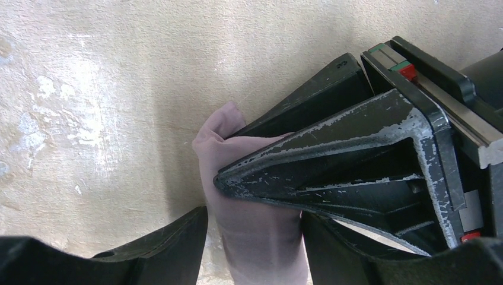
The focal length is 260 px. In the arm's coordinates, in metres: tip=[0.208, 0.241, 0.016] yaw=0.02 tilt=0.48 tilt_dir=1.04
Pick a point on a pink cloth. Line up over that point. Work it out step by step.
Pink cloth: pixel (259, 227)
Spot straight below the gripper: (252, 209)
Offset right in the image ≈ -0.001 m
Offset up in the image ≈ 0.001 m
Image right, in the arm's axes = (cos(yaw), sin(yaw)) = (cos(0.02), sin(0.02)) = (1.000, 0.020)
Image up, in the arm's axes = (-sin(yaw), cos(yaw)) = (-0.020, 1.000)
Move = offset right × image right + offset up × image up = -0.001 × (1.000, 0.020) + 0.001 × (-0.020, 1.000) = (-0.001, 0.001) m
Target = tip + move = (0.208, 0.241) + (-0.001, 0.001) = (0.207, 0.242) m
Length of the move = √((-0.001)² + 0.001²) = 0.001 m
Lined up before moving (within 0.02 m)? 0.001 < 0.02, so yes
